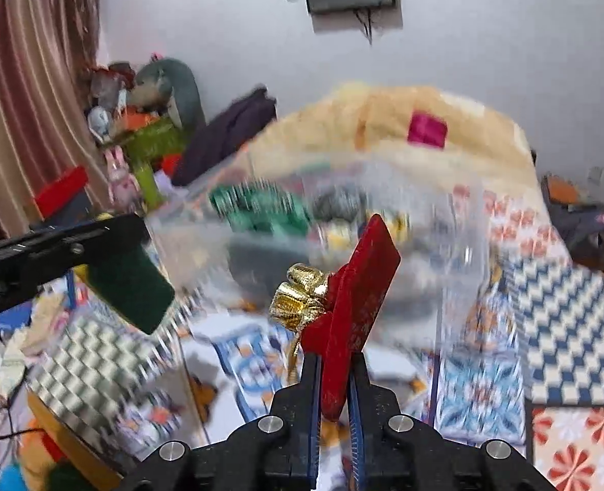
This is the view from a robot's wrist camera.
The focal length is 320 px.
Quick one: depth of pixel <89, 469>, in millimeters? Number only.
142
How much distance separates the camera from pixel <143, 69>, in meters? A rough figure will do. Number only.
1.57
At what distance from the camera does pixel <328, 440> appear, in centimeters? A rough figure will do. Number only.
16
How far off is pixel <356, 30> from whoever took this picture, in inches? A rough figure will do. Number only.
47
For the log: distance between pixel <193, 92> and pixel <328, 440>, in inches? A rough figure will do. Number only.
73
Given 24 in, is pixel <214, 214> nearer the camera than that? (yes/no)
yes
